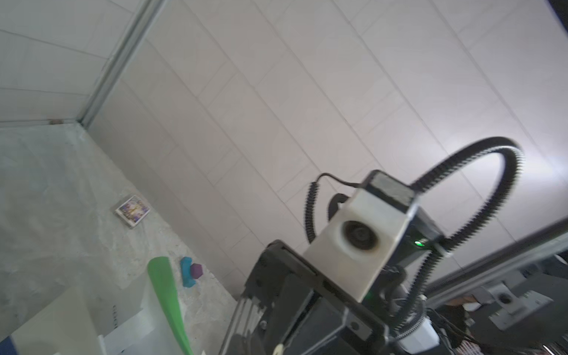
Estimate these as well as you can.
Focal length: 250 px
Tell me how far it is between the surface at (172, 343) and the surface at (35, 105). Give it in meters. 0.642 m
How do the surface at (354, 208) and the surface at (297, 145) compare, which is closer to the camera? The surface at (354, 208) is nearer.
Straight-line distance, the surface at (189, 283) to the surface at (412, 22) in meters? Just about 0.756 m.
